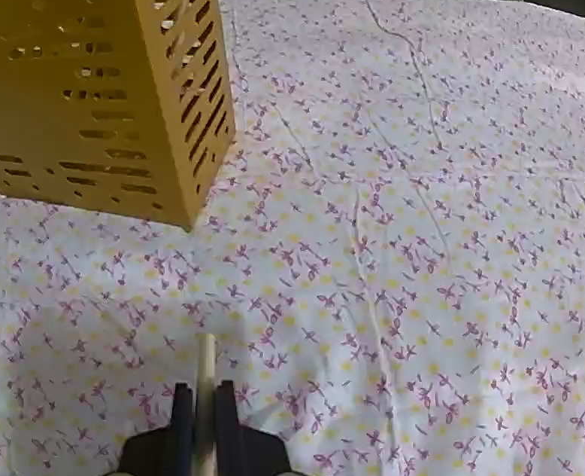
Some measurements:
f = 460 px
The depth of the point at (483, 69) is two hundred ninety-seven millimetres.
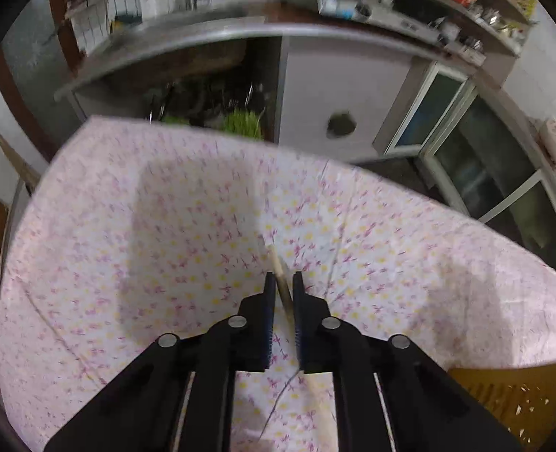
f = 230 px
The depth of the point at (327, 188) is one hundred seventy-six millimetres.
